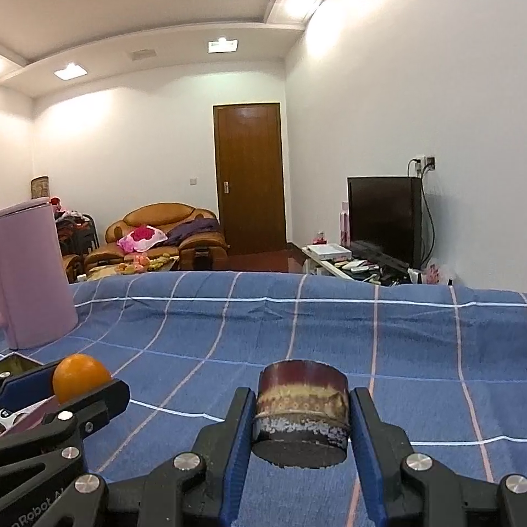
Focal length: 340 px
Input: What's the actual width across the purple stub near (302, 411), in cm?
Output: 3.0 cm.
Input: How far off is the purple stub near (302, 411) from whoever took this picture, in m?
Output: 0.102 m.
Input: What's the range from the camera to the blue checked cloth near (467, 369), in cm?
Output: 30.6 cm.
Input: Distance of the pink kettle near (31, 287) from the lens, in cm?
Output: 38.1 cm.
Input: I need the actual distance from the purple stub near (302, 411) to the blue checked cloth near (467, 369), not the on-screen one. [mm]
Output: 266 mm.
